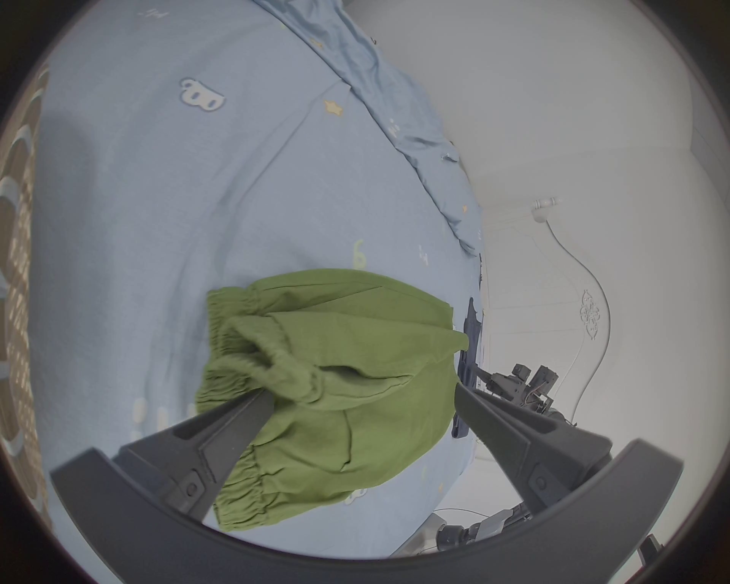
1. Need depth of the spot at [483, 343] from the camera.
86.5 cm
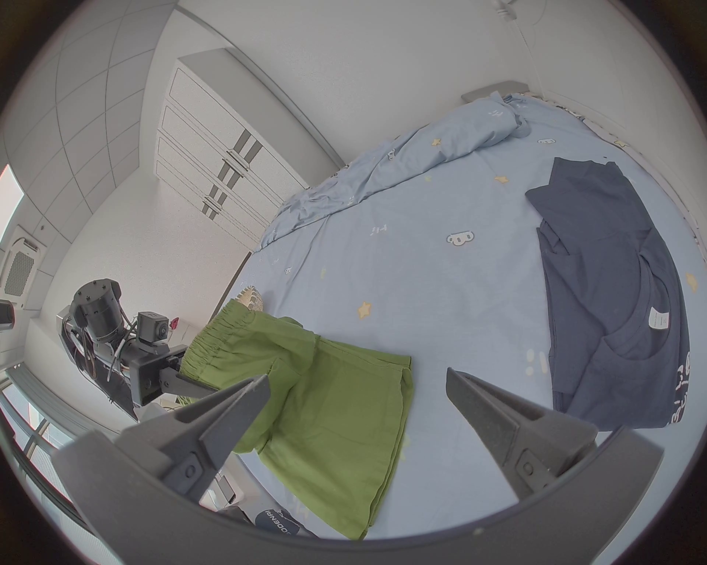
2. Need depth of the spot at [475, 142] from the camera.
42.0 cm
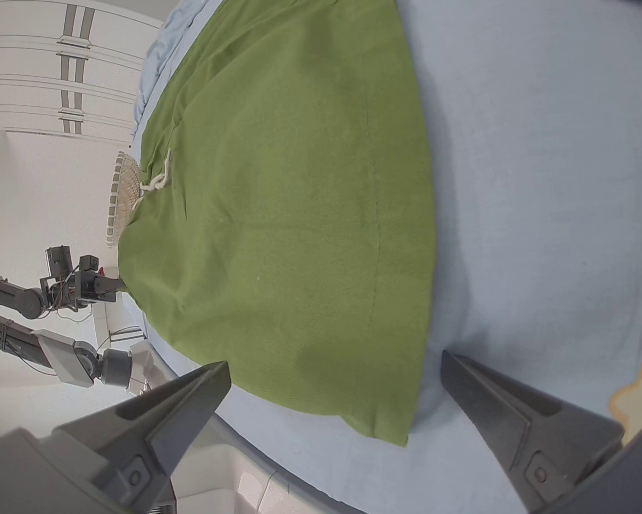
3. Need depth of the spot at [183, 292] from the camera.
19.0 cm
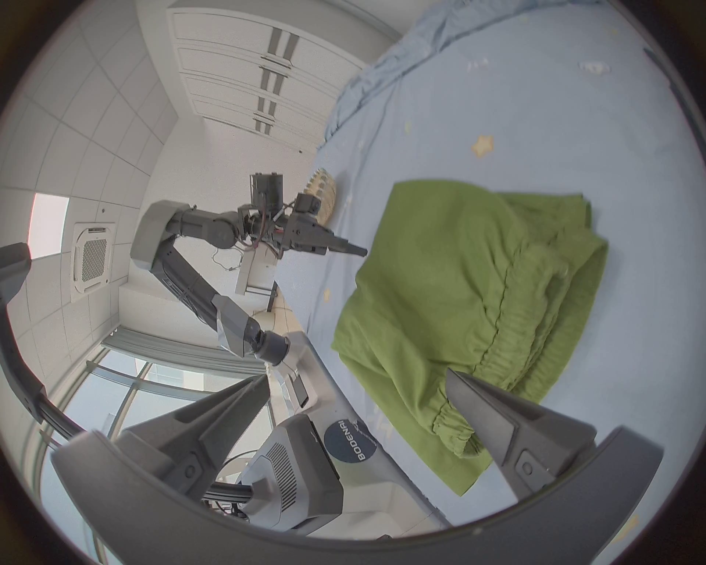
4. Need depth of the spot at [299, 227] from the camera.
25.3 cm
